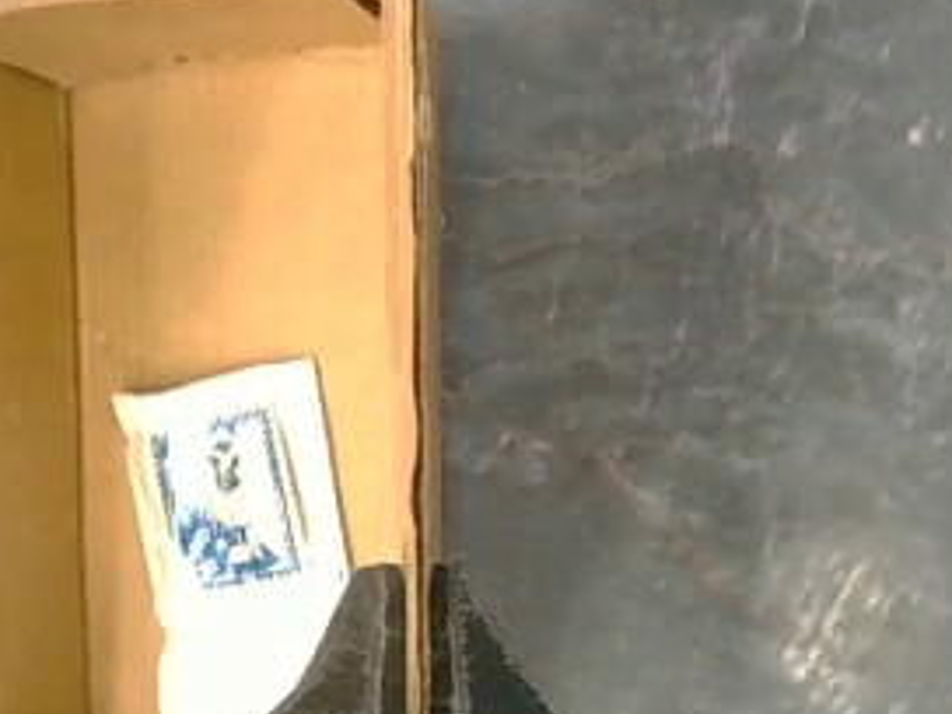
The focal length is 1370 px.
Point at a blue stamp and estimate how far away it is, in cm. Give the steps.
Location: (218, 474)
Edges: (209, 418), (246, 582)
Span in pixels = √((246 - 209)² + (582 - 418)²) = 168 px
True span ≈ 3.7 cm
Depth = focal length · true span / span in pixels = 1370 · 3.7 / 168 = 30.2 cm
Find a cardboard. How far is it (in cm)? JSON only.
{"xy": [173, 166], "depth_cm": 30.1}
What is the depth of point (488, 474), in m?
0.301
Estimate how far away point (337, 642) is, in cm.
11.9
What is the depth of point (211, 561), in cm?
30.3
